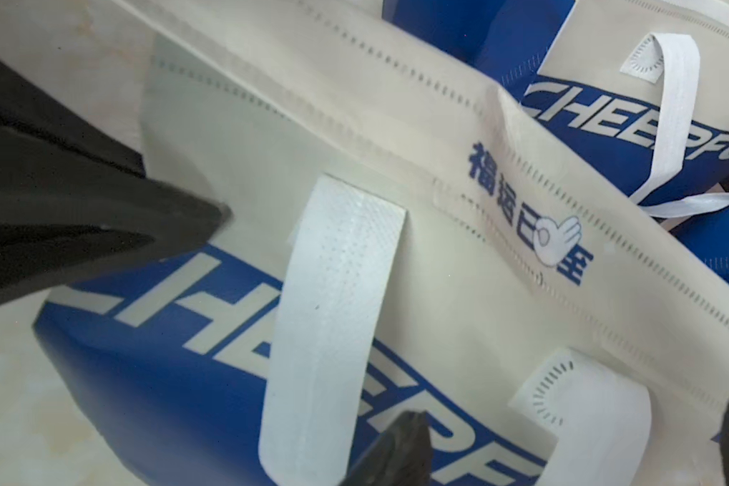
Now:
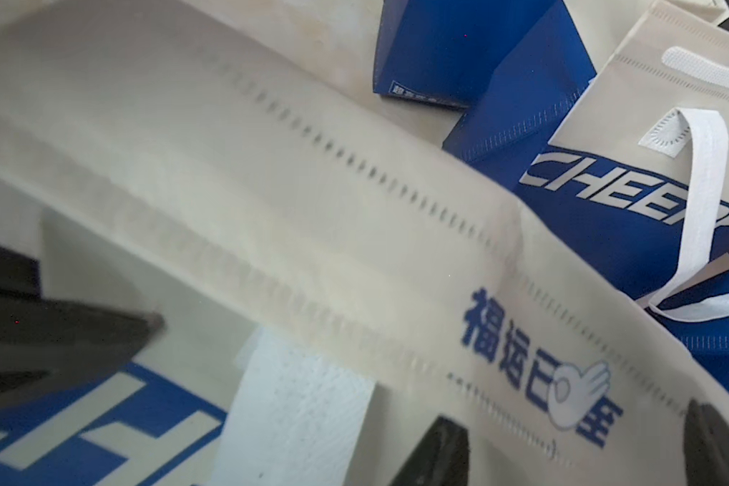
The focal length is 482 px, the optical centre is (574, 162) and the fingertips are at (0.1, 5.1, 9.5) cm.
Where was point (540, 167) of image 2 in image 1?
[532, 97]
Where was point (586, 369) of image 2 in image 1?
[561, 222]
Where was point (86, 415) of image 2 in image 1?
[179, 286]
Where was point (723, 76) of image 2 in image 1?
out of view
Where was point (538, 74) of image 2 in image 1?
[528, 17]
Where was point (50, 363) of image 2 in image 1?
[155, 228]
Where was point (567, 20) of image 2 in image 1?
out of view
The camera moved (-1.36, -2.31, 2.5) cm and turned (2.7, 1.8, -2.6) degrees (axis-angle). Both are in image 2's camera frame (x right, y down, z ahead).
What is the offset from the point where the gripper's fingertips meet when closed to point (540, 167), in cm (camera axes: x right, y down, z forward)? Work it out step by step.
Match in image 1: (532, 97)
Lens distortion: small, but non-square pixels can throw off triangulation
Estimated depth: about 24.0 cm
Right of the camera = (x - centre x) * depth / focal length = (540 - 574) * 24.0 / 482 = -1.7 cm
Down from the camera = (y - centre y) * depth / focal length = (167 - 162) * 24.0 / 482 = 0.2 cm
Offset = (right, down, depth) - fingertips = (-1.7, 0.2, 24.0) - (0.1, 5.1, 9.5) = (-1.8, -4.9, 14.5) cm
Between the fingers? no
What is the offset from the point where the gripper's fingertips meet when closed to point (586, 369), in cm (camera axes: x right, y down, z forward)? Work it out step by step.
Match in image 1: (561, 222)
Lens distortion: small
Corrected for the turn = (561, 222) rotated by (-2.7, -1.8, 2.6) degrees = (542, 244)
Shift in y = 244 - 369 = -125 px
Pixels from centre = 244 - 162 = 82 px
Depth = (focal length * move down - pixels from centre * move ahead) / shift = (482 * (-2.31) - 82 * 2.5) / (-125) = (-1113.42 - 205) / (-125) = -1318.42 / (-125) = 10.5 cm
Right of the camera: about 0.3 cm
Down from the camera: about 4.3 cm
Offset = (right, down, depth) - fingertips = (0.3, 4.3, 10.5) - (0.1, 5.1, 9.5) = (0.2, -0.8, 1.0) cm
Between the fingers? maybe
